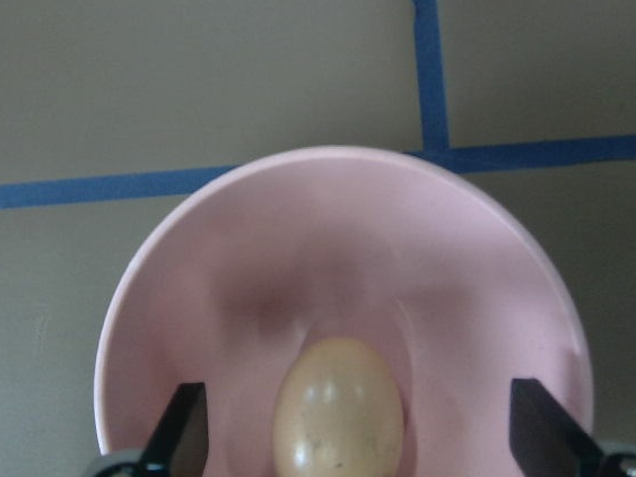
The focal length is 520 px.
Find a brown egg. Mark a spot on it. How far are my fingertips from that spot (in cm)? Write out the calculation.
Where the fingertips would meet: pixel (354, 395), depth ≈ 16.0 cm
Brown egg: pixel (339, 415), depth ≈ 16.5 cm
Forward = object depth - fingertip depth = 16.5 - 16.0 = 0.5 cm
Right of the fingertips ≈ -0.4 cm
Down from the fingertips ≈ 0.8 cm
Straight-line distance = sqrt(forward^2 + right^2 + down^2) = sqrt(0.5^2 + (-0.4)^2 + 0.8^2) = 1.0 cm
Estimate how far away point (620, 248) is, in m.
0.19
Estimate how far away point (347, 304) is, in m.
0.19
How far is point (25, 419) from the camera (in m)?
0.20
